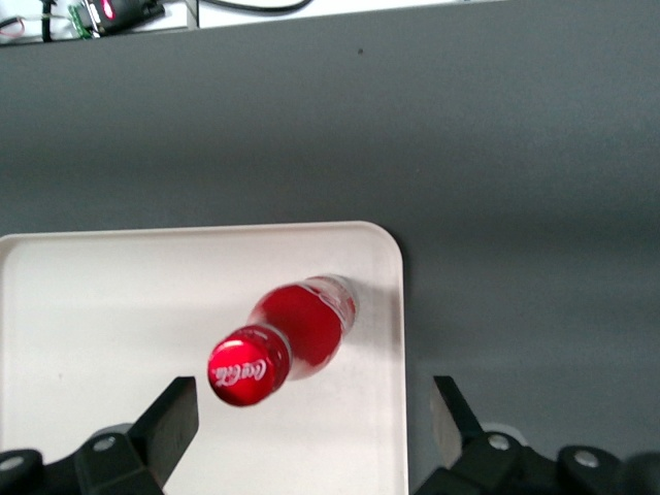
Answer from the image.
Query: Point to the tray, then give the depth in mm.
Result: (102, 308), 348mm
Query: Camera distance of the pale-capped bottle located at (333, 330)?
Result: I can't find the pale-capped bottle in this picture.
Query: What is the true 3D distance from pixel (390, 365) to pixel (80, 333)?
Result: about 272mm
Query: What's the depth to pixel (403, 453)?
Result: about 316mm
